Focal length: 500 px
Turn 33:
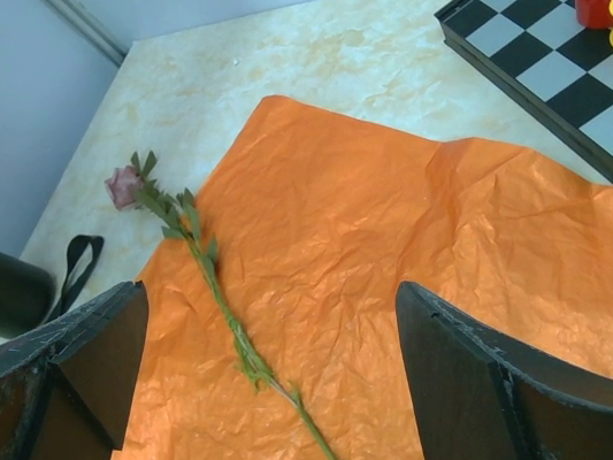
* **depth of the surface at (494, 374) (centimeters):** 8.4
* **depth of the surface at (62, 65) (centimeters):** 81.5
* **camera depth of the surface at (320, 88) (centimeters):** 57.0
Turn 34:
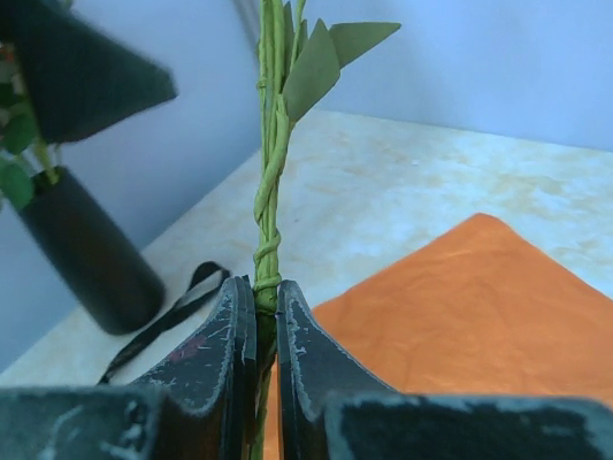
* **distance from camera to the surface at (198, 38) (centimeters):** 78.9
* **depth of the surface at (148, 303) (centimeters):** 62.0
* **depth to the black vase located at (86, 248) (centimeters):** 54.5
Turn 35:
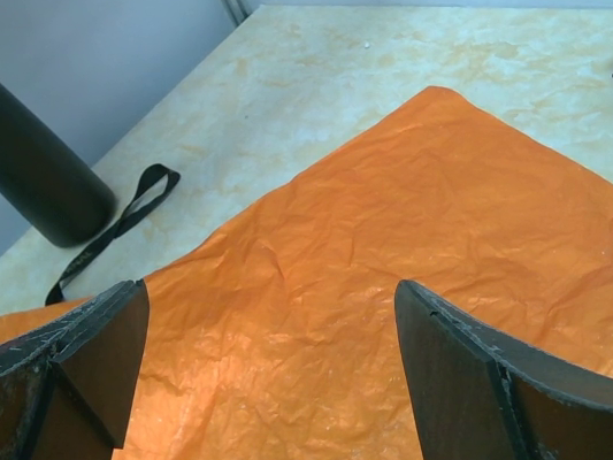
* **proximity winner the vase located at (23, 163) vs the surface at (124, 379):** surface at (124, 379)
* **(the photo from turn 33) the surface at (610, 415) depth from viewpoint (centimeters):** 5.6
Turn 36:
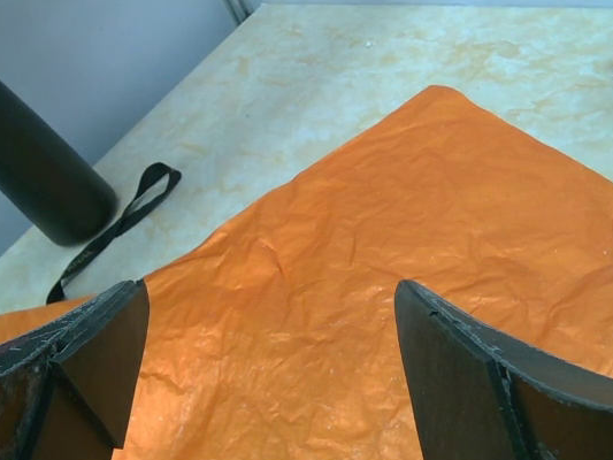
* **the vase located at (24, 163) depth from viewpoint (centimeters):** 51.9
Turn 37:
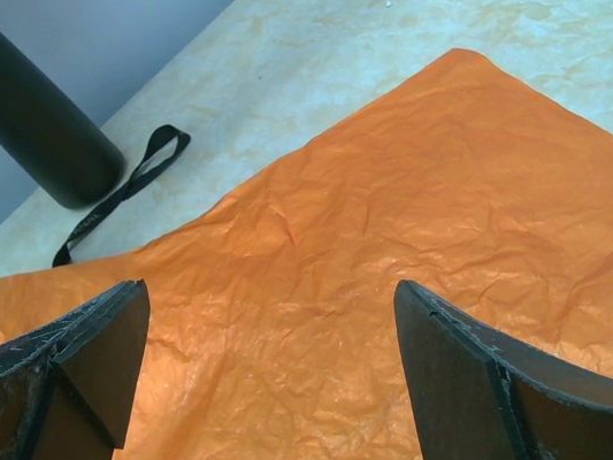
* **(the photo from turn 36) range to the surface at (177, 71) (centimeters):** 84.0
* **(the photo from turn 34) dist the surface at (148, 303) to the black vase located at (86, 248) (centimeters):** 11.4
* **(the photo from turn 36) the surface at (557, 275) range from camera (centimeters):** 36.6
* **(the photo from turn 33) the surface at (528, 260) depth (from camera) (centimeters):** 35.4
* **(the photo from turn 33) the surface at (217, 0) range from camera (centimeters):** 71.0
